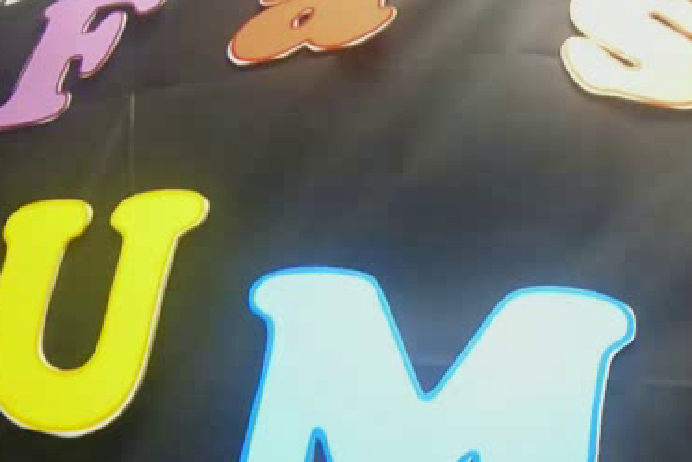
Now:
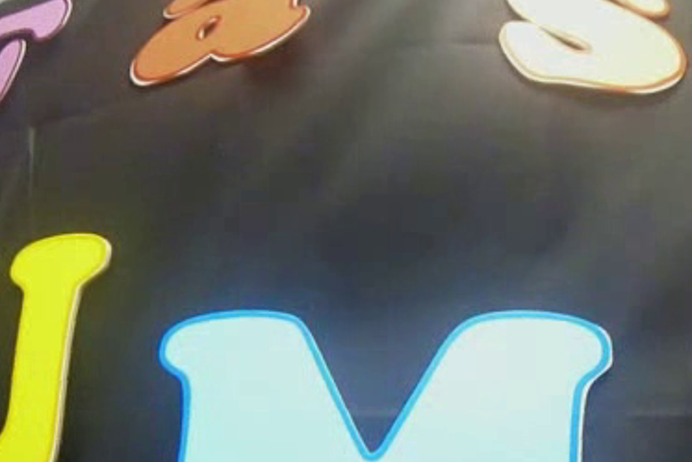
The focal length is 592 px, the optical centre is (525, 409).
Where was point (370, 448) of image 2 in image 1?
[425, 390]
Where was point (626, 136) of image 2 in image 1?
[664, 145]
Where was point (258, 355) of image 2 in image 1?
[337, 305]
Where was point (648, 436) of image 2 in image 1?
[661, 403]
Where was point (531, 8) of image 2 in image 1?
[590, 24]
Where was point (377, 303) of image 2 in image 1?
[440, 270]
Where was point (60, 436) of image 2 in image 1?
[146, 365]
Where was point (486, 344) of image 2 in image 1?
[530, 312]
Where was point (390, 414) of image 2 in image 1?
[444, 364]
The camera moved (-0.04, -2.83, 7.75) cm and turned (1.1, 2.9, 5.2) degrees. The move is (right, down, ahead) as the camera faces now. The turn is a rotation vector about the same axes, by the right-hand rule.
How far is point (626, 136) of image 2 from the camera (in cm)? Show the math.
In image 1: (664, 145)
Lens distortion: too large to triangulate
Depth ≈ 44.3 cm
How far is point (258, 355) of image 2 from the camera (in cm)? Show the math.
In image 1: (337, 305)
Lens distortion: too large to triangulate
Depth ≈ 39.7 cm
